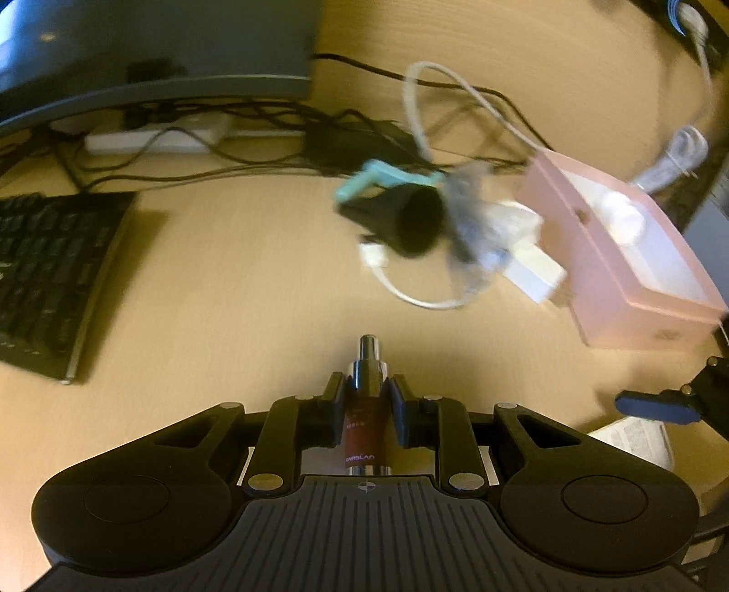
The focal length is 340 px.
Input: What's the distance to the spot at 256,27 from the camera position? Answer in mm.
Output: Approx. 160 millimetres
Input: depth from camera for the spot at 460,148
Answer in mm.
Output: Approx. 371 millimetres
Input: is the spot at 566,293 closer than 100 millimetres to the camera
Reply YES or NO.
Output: NO
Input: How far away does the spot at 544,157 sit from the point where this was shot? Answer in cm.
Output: Approx. 28.5 centimetres
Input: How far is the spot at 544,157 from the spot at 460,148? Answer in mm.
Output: Approx. 115 millimetres
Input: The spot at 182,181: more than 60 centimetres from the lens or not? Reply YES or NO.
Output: NO
